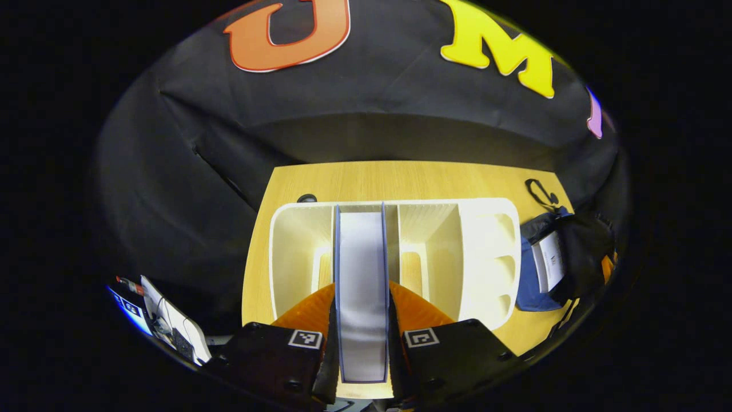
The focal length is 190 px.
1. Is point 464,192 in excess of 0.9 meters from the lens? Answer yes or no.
no
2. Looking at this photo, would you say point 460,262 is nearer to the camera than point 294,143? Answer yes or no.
yes
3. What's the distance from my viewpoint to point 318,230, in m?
0.294
